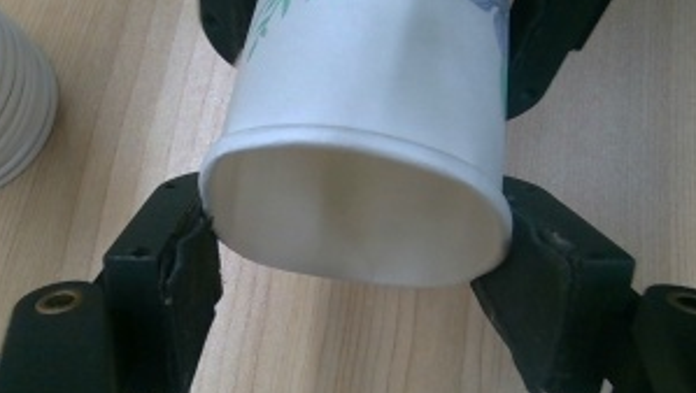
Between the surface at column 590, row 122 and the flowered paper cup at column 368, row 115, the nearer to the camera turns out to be the flowered paper cup at column 368, row 115.
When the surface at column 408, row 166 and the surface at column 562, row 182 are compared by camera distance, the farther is the surface at column 562, row 182.
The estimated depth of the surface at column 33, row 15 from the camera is 19.6 centimetres.
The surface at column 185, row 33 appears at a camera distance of 19.5 centimetres.
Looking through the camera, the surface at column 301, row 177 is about 7.7 centimetres away.
